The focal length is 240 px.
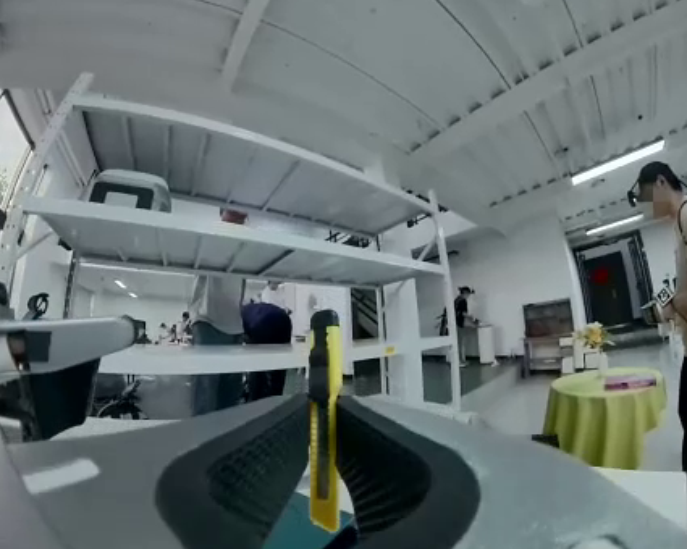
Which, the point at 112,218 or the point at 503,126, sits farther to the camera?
the point at 503,126

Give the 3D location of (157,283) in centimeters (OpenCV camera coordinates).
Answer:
(-457.4, 21.4, 508.8)

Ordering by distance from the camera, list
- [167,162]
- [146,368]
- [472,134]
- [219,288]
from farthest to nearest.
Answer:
1. [472,134]
2. [219,288]
3. [167,162]
4. [146,368]

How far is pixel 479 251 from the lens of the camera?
4.27 meters

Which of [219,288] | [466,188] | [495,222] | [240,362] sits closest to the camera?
[240,362]

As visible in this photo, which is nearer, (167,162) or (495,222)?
(167,162)

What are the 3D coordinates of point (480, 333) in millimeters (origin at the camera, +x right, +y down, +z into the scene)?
(2345, 993, 3847)

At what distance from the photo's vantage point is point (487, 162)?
2.40 meters

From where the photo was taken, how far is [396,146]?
222.7 centimetres

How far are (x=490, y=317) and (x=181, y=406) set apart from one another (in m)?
4.82

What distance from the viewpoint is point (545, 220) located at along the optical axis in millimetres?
3430

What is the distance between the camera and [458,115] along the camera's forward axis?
1821mm

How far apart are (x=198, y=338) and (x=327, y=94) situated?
1.94 m

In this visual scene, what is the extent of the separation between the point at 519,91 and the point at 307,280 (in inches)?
85.21

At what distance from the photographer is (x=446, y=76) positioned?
4.797ft

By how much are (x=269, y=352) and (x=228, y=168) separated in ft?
2.73

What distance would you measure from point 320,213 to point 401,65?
1219 millimetres

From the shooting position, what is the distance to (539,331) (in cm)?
333.0

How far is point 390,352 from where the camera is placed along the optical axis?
1.01 metres

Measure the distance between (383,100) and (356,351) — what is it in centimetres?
187.3

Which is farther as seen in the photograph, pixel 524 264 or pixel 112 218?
pixel 524 264

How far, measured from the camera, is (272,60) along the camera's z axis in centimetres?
128.7

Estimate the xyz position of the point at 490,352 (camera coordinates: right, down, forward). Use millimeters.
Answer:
(2468, 1296, 3691)
